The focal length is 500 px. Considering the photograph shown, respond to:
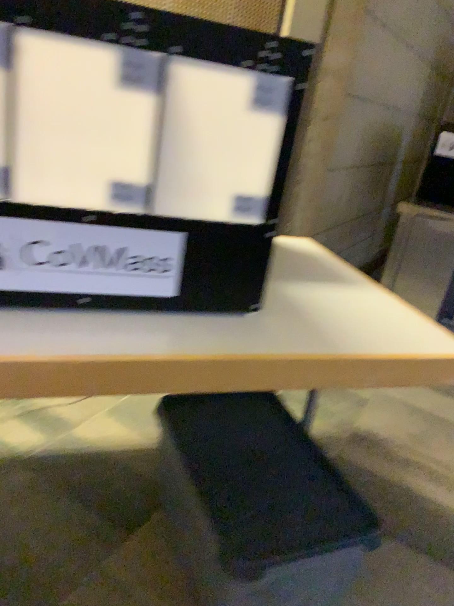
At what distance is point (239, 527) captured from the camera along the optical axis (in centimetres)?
105

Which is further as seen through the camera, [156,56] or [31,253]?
[31,253]

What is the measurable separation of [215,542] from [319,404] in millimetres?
1245

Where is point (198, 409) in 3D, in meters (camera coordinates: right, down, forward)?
(-0.08, 0.32, 1.43)

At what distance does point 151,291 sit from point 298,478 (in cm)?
62

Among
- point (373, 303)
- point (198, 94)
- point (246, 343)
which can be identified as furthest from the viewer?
point (373, 303)

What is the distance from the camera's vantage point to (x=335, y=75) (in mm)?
2096

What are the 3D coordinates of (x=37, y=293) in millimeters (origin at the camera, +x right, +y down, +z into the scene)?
(-347, -5, 923)

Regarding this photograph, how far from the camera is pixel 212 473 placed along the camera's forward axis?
1.19 meters

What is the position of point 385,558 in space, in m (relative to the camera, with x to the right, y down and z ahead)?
(0.47, 0.77, 1.46)

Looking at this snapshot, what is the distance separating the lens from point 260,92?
2.86 ft

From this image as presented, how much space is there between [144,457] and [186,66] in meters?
1.28

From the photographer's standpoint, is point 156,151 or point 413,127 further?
point 413,127

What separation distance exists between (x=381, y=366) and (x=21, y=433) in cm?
125

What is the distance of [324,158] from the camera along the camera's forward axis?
235cm

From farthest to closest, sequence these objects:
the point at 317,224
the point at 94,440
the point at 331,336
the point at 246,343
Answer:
1. the point at 317,224
2. the point at 94,440
3. the point at 331,336
4. the point at 246,343

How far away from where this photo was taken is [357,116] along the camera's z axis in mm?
2955

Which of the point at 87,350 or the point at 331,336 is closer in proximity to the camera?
the point at 87,350

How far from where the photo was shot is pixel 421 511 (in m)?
1.66

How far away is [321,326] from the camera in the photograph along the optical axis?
1.07 metres

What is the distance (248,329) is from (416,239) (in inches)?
82.6

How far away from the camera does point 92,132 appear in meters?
0.83

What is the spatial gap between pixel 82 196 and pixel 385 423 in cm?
173
